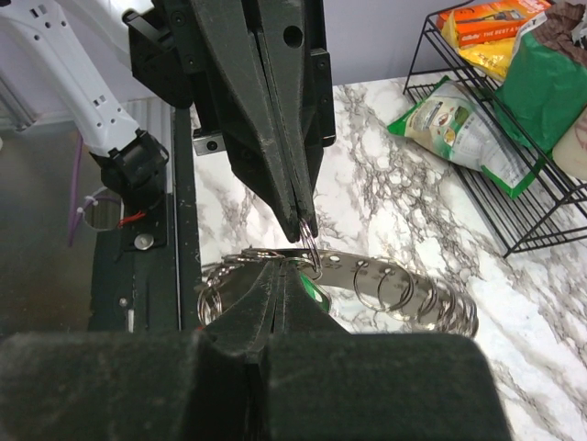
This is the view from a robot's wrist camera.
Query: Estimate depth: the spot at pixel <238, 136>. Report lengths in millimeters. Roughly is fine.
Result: 171
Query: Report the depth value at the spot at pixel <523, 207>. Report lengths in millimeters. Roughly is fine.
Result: 620
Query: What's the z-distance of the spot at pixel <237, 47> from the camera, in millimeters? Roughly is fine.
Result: 143
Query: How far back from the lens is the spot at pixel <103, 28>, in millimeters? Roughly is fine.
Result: 289
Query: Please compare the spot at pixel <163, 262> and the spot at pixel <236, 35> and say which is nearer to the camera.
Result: spot at pixel <236, 35>
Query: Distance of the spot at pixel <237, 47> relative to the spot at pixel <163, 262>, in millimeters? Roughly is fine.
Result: 477
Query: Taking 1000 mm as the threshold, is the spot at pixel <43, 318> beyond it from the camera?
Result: No.
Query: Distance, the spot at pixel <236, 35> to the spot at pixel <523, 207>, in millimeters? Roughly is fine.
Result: 637
